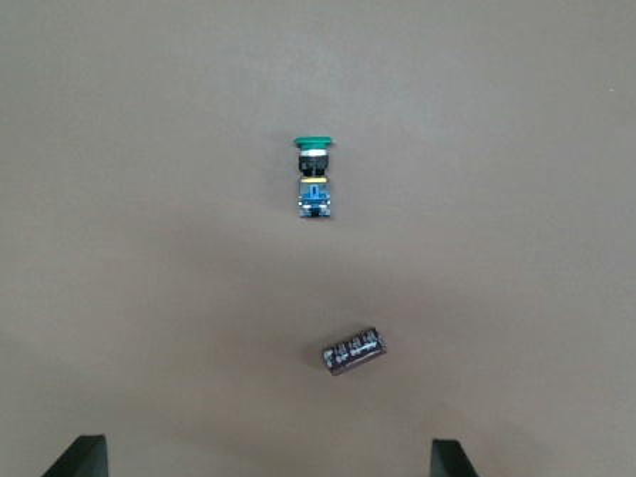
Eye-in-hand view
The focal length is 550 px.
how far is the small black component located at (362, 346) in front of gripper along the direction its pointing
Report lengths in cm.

Roughly 39.7 cm.

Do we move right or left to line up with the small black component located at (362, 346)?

Right.

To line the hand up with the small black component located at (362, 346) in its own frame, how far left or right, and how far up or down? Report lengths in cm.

6.7 cm right, then 8.4 cm down.

